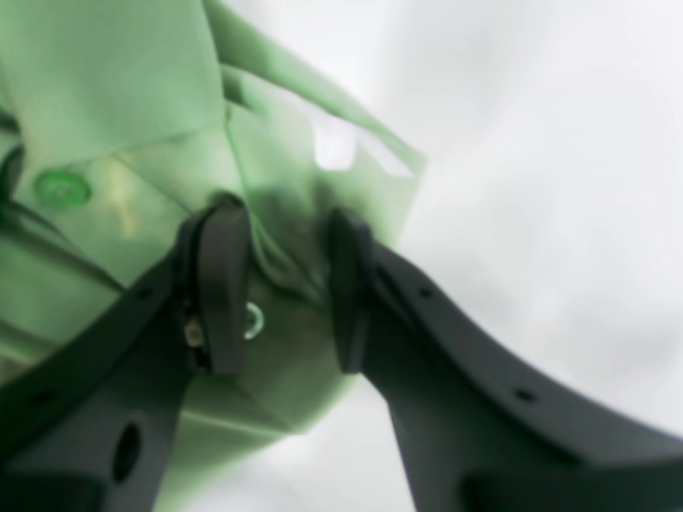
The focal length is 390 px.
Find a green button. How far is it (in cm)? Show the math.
Pixel: (61, 189)
Edge pixels: (35, 189), (90, 189)
Apparent span = 90 - 35 = 55 px
Actual span: about 1.7 cm
Distance = focal length * actual span / apparent span = 390 * 1.7 / 55 = 12.1 cm
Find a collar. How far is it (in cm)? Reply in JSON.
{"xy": [115, 106], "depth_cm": 11.4}
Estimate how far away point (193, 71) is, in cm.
11.3
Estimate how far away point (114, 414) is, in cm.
6.2
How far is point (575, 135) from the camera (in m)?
0.121
